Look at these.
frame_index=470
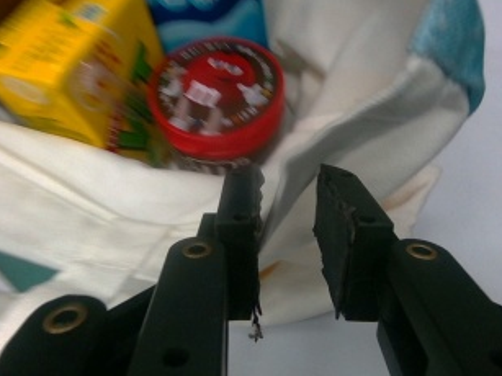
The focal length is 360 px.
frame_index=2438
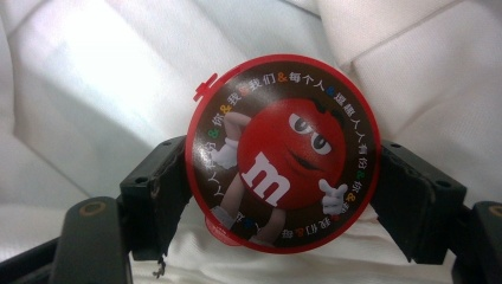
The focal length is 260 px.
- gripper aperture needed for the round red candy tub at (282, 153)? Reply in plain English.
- Roughly 6.4 centimetres.
